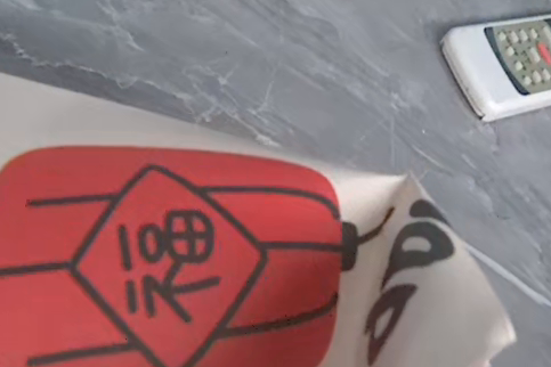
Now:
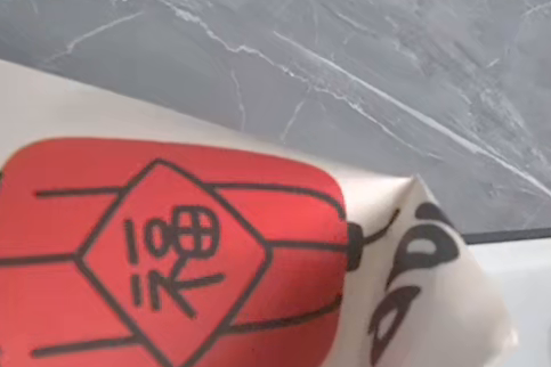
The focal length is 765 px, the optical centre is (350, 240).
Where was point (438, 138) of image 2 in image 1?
[504, 286]
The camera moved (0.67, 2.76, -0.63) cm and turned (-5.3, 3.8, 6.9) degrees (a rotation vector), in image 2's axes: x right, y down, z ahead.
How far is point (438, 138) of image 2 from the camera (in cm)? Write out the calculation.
In image 1: (504, 286)
Lens distortion: small, but non-square pixels can throw off triangulation
Estimated depth ≈ 39.7 cm
